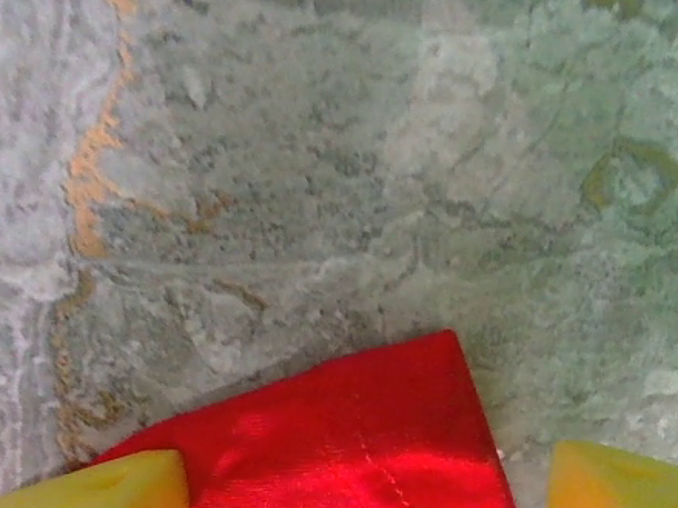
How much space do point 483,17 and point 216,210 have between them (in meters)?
0.043

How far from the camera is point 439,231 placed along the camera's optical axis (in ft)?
0.279

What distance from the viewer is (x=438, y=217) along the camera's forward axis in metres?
0.084

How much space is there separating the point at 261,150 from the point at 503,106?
1.29 inches

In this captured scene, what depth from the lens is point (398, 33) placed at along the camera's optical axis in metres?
0.076

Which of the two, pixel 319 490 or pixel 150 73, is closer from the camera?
pixel 150 73

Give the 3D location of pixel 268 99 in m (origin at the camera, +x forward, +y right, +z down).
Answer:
(0.078, -0.009, -0.020)

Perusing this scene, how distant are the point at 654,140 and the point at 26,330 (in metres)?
0.092

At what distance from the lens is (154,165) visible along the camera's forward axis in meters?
0.080

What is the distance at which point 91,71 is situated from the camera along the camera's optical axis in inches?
2.96

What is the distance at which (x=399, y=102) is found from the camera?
79 mm

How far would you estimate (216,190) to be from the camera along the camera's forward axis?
81 millimetres

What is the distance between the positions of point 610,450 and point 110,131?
8.2 centimetres

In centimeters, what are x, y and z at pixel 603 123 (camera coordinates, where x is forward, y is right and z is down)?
(8.1, 3.6, -1.8)

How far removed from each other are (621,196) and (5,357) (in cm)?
9.1

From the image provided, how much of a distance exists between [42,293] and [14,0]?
0.038 metres

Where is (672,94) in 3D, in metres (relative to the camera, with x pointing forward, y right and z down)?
(0.080, 0.046, -0.022)

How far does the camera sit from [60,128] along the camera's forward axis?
0.254 ft

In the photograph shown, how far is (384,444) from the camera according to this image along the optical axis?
0.094 m
